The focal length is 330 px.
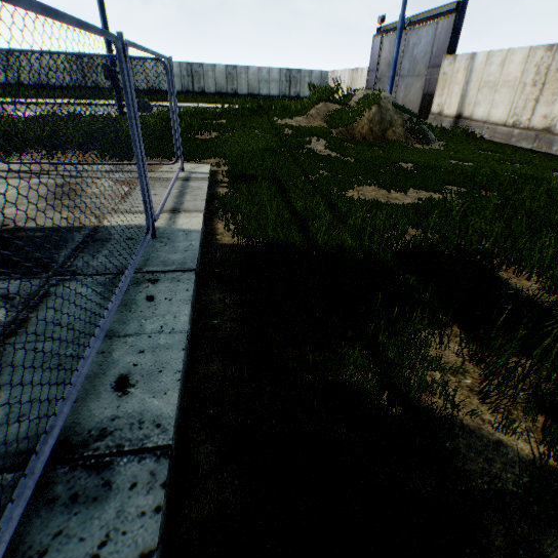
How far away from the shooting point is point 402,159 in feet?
32.7

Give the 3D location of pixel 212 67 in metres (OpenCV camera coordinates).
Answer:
(-7.26, -23.36, 35.51)

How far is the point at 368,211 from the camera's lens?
19.1 feet

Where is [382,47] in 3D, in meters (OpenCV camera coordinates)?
(8.12, -18.24, 24.93)

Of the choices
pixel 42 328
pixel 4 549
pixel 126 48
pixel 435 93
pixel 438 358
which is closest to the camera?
pixel 4 549

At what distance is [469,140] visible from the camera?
14.5 meters

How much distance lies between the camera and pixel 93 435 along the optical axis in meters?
1.99

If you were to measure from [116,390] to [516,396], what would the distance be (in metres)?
2.80

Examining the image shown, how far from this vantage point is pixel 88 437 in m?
1.98

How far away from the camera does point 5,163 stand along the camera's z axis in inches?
273

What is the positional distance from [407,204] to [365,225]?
1.63 meters

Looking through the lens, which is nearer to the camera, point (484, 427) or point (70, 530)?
point (70, 530)

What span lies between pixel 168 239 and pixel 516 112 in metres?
16.1

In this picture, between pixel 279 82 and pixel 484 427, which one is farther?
pixel 279 82

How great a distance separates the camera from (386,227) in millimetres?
5032

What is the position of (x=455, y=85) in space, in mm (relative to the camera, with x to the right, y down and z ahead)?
(9461, -10363, 16886)

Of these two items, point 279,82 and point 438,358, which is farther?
point 279,82

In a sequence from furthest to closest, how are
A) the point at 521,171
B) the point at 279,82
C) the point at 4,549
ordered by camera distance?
1. the point at 279,82
2. the point at 521,171
3. the point at 4,549

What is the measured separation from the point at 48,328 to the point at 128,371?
0.94 meters

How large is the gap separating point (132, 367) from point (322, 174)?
20.7 feet

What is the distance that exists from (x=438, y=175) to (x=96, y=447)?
8.98 metres

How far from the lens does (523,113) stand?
1310cm

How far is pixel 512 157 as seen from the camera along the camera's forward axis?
36.4 ft
